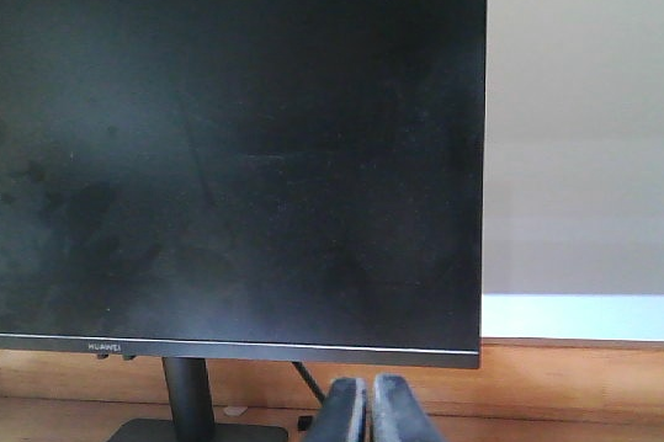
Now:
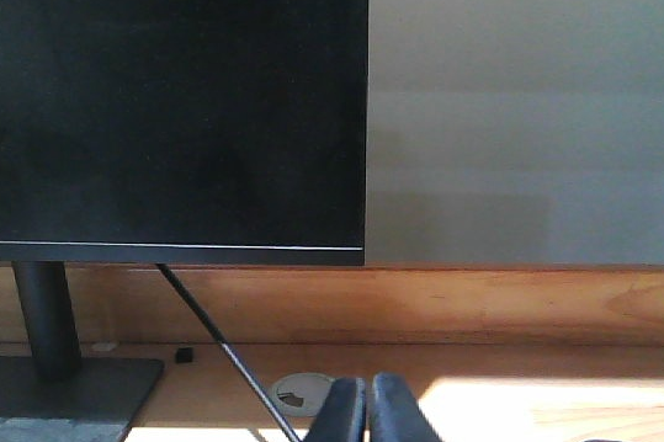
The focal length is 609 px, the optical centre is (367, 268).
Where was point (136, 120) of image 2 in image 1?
[270, 236]
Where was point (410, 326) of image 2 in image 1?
[526, 402]
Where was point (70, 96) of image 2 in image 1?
[215, 217]
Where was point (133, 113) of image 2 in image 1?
[268, 231]
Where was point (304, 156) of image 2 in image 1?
[422, 267]
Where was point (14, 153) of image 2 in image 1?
[166, 265]
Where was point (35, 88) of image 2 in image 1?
[185, 211]
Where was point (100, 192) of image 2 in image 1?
[238, 298]
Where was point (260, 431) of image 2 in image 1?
out of view
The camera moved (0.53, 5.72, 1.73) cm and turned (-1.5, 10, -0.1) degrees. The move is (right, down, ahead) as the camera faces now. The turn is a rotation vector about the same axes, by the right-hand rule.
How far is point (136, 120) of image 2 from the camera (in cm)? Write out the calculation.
In image 1: (270, 236)
Lens distortion: small
With the camera's turn undone = (270, 236) rotated by (1.5, -10, 0.1) degrees = (156, 218)
Shift in y = 218 − 120 = 98 px
Pixels from centre = 218 − 268 = -50 px
Depth = (focal length × move down − pixels from centre × move ahead) / shift = (609 × 5.72 − (-50) × 1.73) / 98 = (3483.48 − (-86.5)) / 98 = 3569.98 / 98 = 36.4 cm
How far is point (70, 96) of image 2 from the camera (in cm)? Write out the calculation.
In image 1: (215, 217)
Lens distortion: small
With the camera's turn undone = (215, 217) rotated by (1.5, -10, 0.1) degrees = (95, 197)
Shift in y = 197 − 96 = 101 px
Pixels from centre = 197 − 268 = -71 px
Depth = (focal length × move down − pixels from centre × move ahead) / shift = (609 × 5.72 − (-71) × 1.73) / 101 = (3483.48 − (-122.83)) / 101 = 3606.31 / 101 = 35.7 cm
